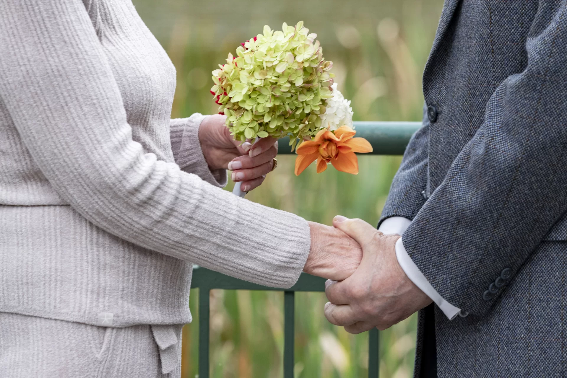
Give me the range from the camera to the orange dahlia flower at (x=332, y=151).
31 in.
How long is the white dress shirt cuff at (x=413, y=268) physically?
5 in.
What's your best estimate of how long the orange dahlia flower at (x=332, y=151) is?
3 in.
